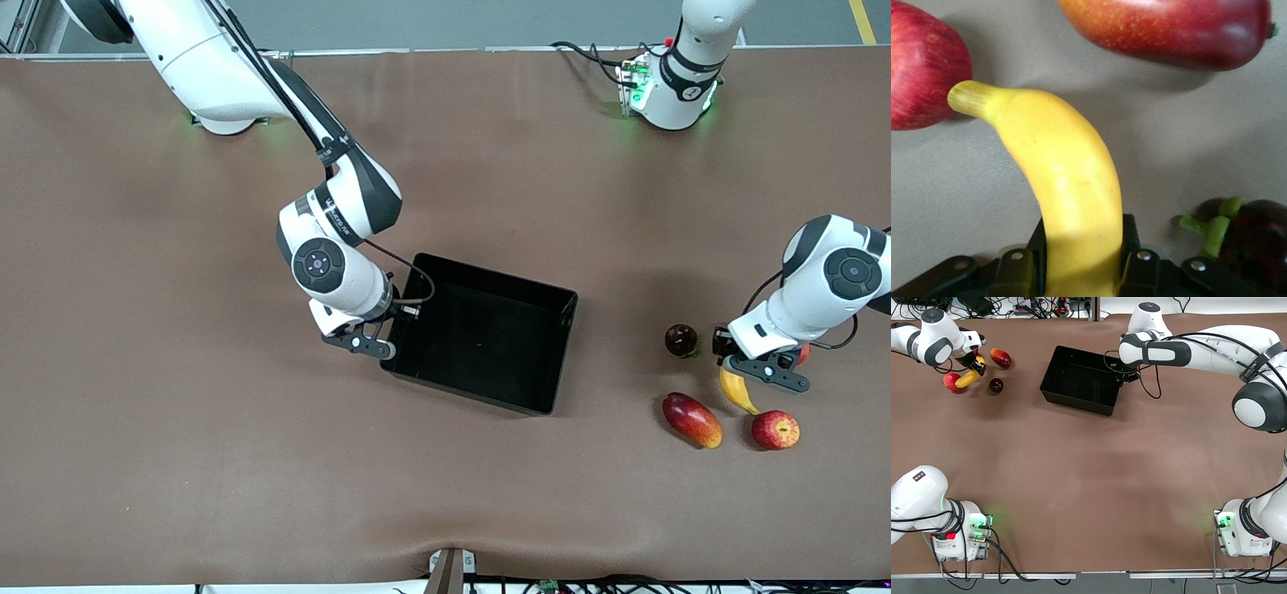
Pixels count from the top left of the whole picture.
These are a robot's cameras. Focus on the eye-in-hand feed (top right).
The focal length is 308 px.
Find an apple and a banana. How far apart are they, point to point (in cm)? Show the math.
Apple: at (898, 65), depth ≈ 14.5 cm
Banana: at (1064, 171), depth ≈ 12.8 cm
Offset in the image plane ≈ 9.5 cm
Depth offset = 14.5 − 12.8 = 1.7 cm
Total distance = √(offset in the image plane² + depth offset²) = √(9.5² + 1.7²) = 9.7 cm
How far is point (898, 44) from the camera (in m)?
0.14
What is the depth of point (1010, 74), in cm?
20.3
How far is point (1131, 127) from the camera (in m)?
0.20
